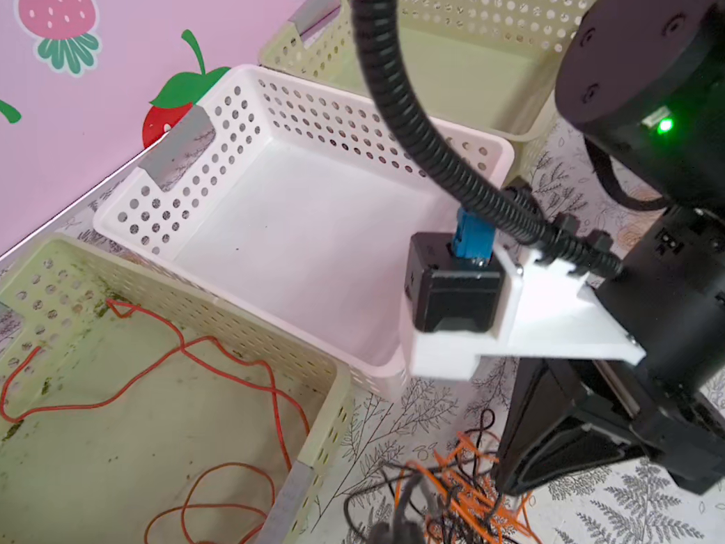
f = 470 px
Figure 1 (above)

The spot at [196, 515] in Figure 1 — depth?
about 13.8 in

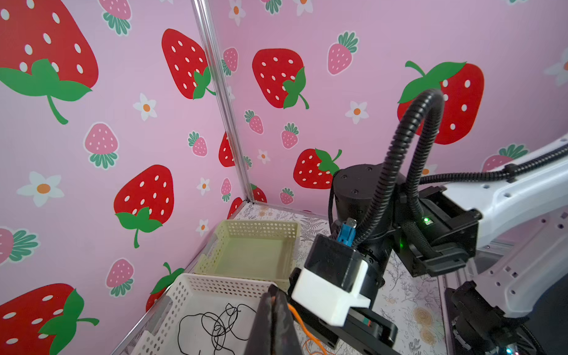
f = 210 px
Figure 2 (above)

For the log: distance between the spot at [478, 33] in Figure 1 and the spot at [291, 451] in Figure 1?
about 18.6 in

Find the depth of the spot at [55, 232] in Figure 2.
about 15.9 in

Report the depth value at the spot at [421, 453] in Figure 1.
about 13.5 in

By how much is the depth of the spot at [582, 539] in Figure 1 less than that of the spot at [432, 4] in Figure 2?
6.1 in

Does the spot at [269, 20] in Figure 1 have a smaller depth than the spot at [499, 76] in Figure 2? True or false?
false

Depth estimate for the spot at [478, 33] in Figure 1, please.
about 21.5 in

